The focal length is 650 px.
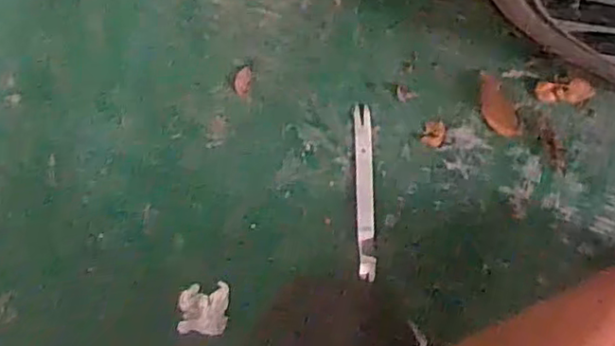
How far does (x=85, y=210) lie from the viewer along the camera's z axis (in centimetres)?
97.2

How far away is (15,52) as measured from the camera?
102.4 cm

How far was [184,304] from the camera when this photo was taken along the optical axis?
89.4 centimetres

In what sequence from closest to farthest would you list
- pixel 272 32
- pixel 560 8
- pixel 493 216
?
pixel 560 8
pixel 493 216
pixel 272 32

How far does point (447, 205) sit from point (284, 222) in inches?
8.68

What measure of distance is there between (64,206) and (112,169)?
0.296ft

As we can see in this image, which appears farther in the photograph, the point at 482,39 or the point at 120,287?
the point at 120,287

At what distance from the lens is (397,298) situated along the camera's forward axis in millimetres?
849

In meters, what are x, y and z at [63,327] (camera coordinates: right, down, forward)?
(-0.353, 0.224, 0.963)

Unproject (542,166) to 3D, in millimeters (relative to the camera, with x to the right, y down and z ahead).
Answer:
(297, -8, 814)

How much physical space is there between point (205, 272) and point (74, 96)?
336 millimetres

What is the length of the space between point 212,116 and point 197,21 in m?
0.143

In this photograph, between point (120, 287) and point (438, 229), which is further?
point (120, 287)

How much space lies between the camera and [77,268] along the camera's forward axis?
3.190 ft

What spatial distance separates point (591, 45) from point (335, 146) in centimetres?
36.3

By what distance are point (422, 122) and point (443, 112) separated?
30 millimetres

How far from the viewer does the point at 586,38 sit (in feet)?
2.040

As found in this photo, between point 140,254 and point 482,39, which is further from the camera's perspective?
point 140,254

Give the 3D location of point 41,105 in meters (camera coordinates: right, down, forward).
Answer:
(-0.409, -0.103, 1.010)

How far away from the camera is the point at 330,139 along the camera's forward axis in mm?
888

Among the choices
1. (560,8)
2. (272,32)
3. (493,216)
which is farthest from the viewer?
(272,32)

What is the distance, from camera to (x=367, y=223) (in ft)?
2.807

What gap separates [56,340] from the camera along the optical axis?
96.1 centimetres
